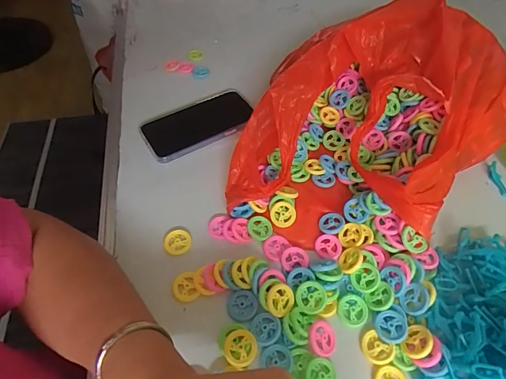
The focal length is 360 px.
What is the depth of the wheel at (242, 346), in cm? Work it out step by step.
Opposite edges: (239, 328), (239, 369)
True size ≈ 3.7 cm
Apparent size = 369 − 328 = 41 px
Depth = focal length × true size ÷ apparent size = 360 × 3.7 ÷ 41 = 32.5 cm
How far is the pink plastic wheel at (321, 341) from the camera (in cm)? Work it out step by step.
Opposite edges: (321, 319), (321, 357)
True size ≈ 3.5 cm
Apparent size = 357 − 319 = 38 px
Depth = focal length × true size ÷ apparent size = 360 × 3.5 ÷ 38 = 33.2 cm
